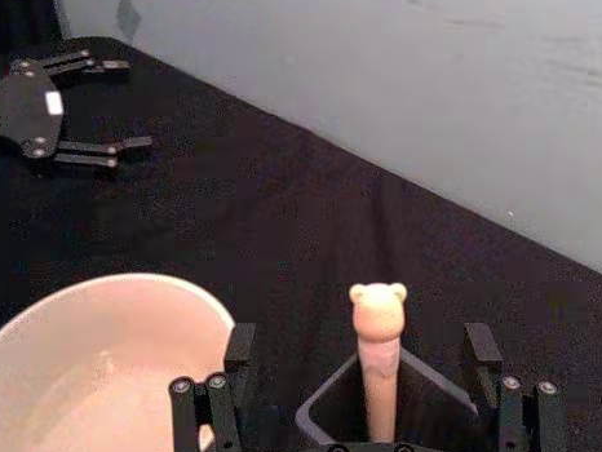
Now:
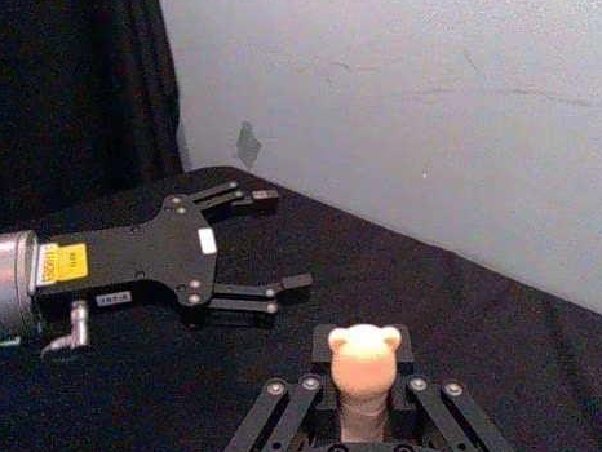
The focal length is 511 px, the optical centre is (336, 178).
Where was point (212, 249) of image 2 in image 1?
[58, 111]
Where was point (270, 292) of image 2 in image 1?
[112, 150]
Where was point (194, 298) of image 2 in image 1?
[38, 152]
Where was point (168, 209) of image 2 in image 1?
[16, 72]
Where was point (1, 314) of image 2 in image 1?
out of view
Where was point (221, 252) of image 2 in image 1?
[92, 122]
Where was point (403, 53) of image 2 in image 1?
out of view
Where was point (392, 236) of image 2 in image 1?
[259, 115]
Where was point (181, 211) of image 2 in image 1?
[29, 74]
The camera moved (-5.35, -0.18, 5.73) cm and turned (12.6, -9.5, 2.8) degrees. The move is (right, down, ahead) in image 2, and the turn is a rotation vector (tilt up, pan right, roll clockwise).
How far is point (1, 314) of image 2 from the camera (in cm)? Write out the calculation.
Match in image 1: out of view, so can't triangulate
Estimated depth ≈ 25.8 cm
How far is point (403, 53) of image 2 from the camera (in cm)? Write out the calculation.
Match in image 1: out of view, so can't triangulate
Estimated depth ≈ 51.8 cm
